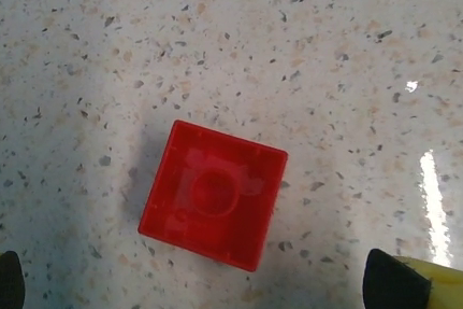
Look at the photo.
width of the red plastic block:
31 mm
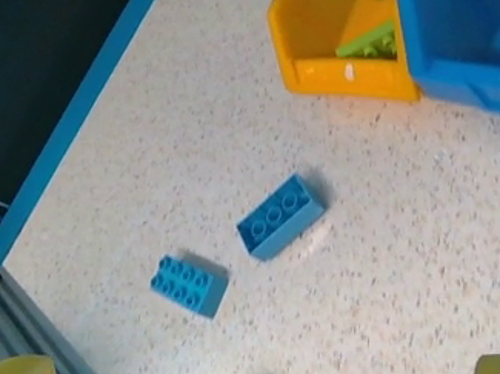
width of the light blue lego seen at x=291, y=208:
35 mm
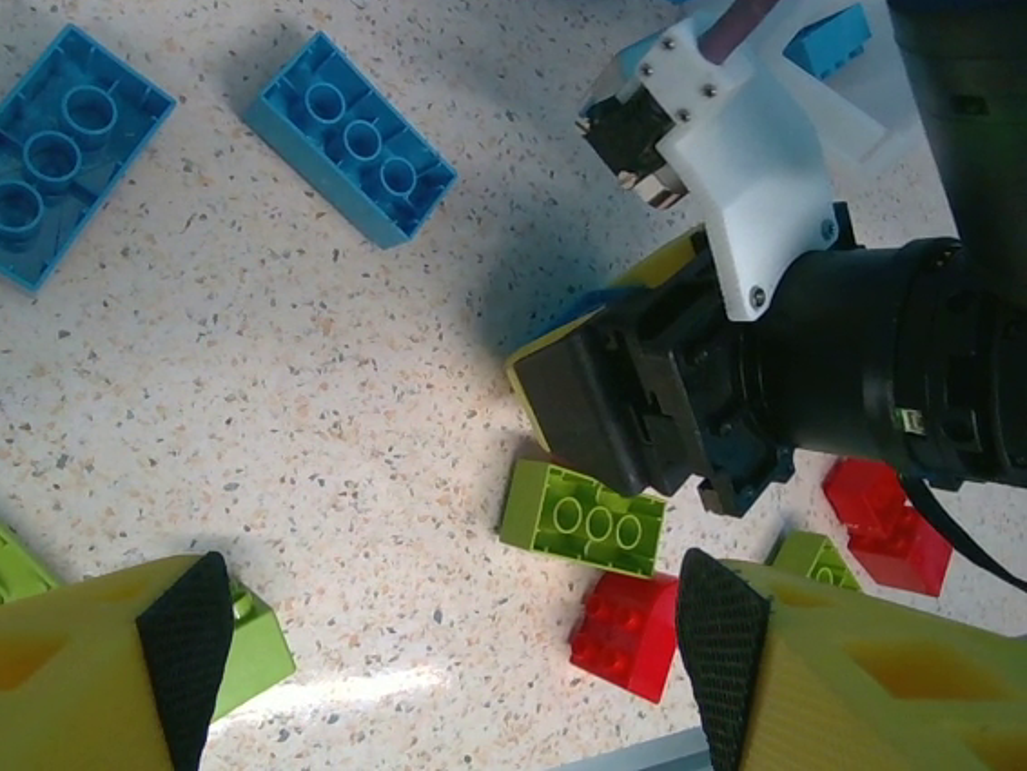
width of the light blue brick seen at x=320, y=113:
36 mm
